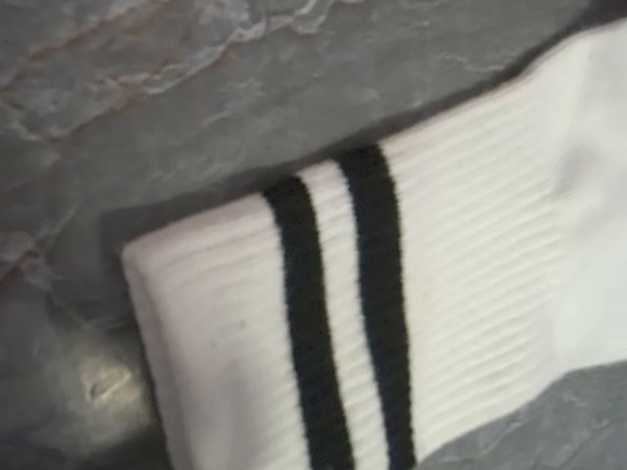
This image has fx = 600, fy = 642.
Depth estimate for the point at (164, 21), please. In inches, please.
3.4 in
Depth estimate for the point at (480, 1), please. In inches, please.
5.1 in
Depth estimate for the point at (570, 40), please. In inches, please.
5.8 in
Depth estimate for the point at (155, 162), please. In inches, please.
3.6 in
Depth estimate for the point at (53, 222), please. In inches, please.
3.2 in
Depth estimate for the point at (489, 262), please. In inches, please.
5.5 in
